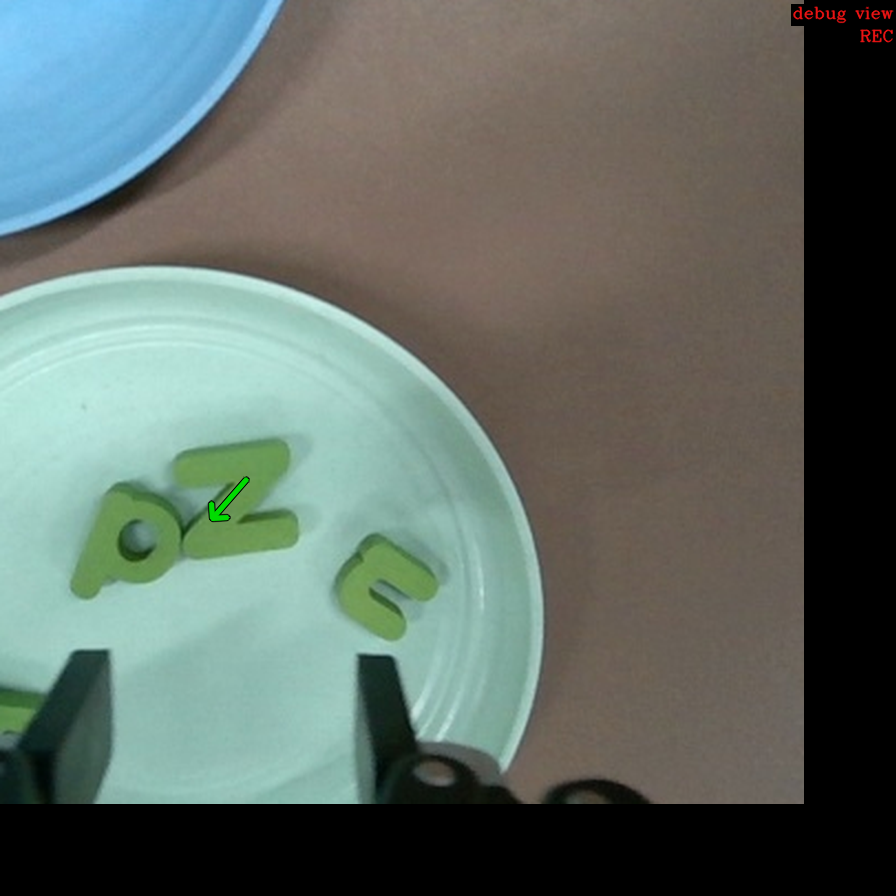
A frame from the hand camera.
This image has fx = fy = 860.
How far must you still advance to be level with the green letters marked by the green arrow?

6.5 cm

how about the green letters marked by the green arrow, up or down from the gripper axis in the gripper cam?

up

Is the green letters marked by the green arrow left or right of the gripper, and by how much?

0.9 cm left

